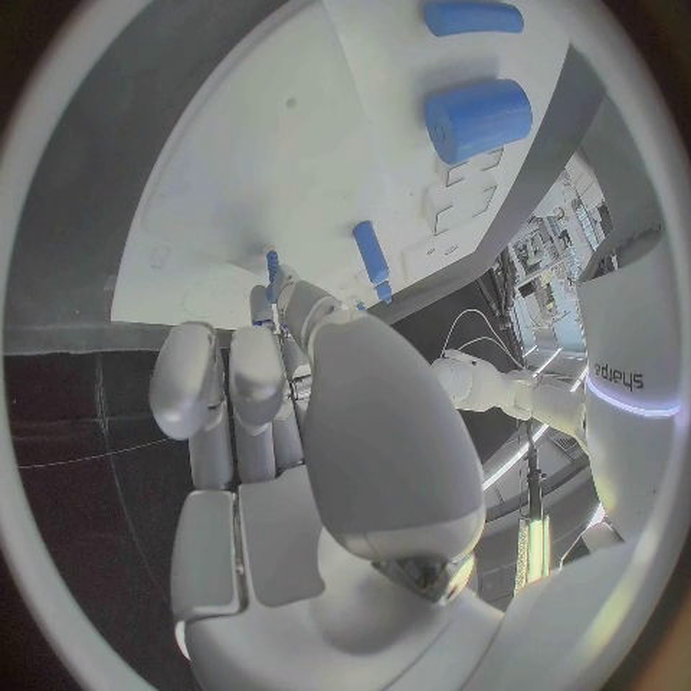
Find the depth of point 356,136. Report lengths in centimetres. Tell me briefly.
It's roughly 8.5 centimeters from the lens.
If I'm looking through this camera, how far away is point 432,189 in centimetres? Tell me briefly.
Somewhere near 13.8 centimeters.
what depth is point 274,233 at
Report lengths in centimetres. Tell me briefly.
Maybe 13.1 centimeters.
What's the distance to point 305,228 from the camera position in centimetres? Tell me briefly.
13.9 centimeters from the camera.
